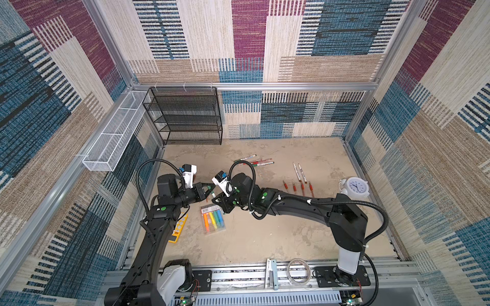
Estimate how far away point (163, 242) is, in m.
0.514
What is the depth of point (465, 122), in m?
0.579
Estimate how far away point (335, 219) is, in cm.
45.8
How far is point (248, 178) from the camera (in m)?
0.627
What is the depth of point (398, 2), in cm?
72.5
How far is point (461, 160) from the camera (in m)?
0.595
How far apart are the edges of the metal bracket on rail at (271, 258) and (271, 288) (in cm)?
9.7
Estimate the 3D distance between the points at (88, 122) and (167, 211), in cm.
46.3
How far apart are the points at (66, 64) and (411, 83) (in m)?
1.233
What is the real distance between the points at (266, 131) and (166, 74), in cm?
63.2
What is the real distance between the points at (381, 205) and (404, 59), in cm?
66.4
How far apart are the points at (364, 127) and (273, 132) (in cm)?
50.9
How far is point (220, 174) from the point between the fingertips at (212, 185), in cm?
11.2
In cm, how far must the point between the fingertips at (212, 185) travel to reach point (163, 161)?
21.5
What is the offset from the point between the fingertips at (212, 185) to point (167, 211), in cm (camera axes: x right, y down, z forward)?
-9.3, 4.9, -22.1
